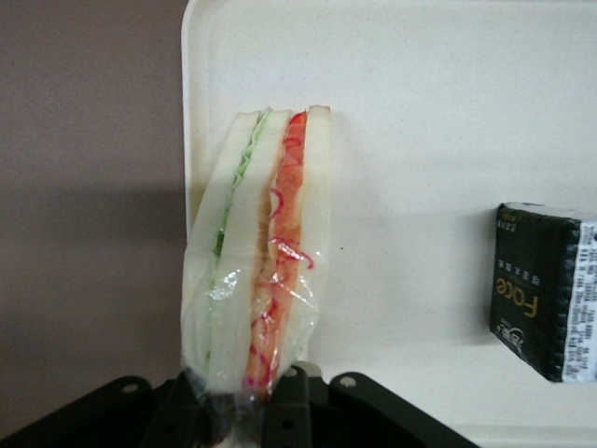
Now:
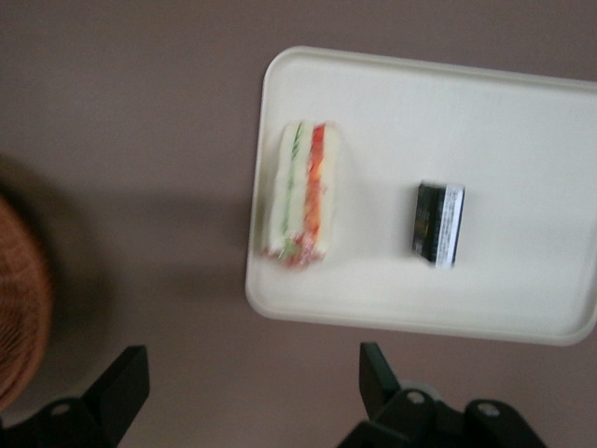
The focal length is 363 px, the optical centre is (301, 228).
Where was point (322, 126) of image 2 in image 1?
[303, 116]
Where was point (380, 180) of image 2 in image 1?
[421, 208]
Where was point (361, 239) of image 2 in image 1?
[394, 317]
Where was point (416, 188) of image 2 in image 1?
[491, 216]
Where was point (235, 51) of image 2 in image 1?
out of view
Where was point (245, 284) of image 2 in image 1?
hidden
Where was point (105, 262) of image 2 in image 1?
out of view
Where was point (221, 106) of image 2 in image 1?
[111, 95]
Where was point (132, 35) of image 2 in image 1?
out of view
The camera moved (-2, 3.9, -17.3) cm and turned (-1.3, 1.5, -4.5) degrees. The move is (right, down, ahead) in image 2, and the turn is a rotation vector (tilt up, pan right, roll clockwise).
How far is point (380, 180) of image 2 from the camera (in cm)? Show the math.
Match in image 1: (421, 208)
Lens distortion: small
Without the rotation = (421, 208) rotated by (1.3, -1.5, 4.5) degrees = (412, 209)
Parallax in x = 412 - 380 = 32 px
Pixels from centre = 412 - 301 = 111 px
Depth = (focal length * move right - pixels from centre * move ahead) / parallax = (363 * (-2) - 111 * (-17.3)) / 32 = (-726 - (-1920.3)) / 32 = 1194.3 / 32 = 37.3 cm
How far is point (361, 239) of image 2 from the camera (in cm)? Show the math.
Match in image 1: (394, 317)
Lens distortion: small
Without the rotation = (394, 317) rotated by (1.3, -1.5, 4.5) degrees = (377, 314)
Parallax in y = 314 - 239 = 75 px
Pixels from centre = 314 - 228 = 86 px
Depth = (focal length * move down - pixels from centre * move ahead) / parallax = (363 * 3.9 - 86 * (-17.3)) / 75 = (1415.7 - (-1487.8)) / 75 = 2903.5 / 75 = 38.7 cm
